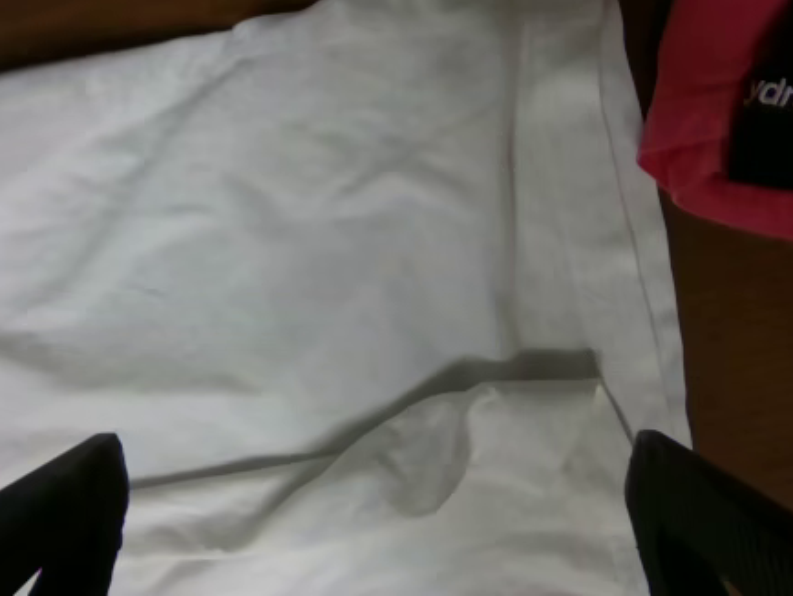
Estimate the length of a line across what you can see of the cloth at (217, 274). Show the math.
True span ~ 18.9 cm
Opposite edges: (189, 39), (240, 467)
Apparent span = sqrt((240 - 189)**2 + (467 - 39)**2) = 431 px
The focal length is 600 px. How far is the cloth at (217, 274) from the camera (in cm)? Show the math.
Depth = focal length * true span / apparent span = 600 * 18.9 / 431 = 26.3 cm
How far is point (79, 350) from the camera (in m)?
0.274
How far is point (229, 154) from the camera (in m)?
0.252
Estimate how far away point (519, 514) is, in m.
0.251
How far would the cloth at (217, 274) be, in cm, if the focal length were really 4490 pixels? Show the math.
Depth = focal length * true span / apparent span = 4490 * 18.9 / 431 = 196.9 cm
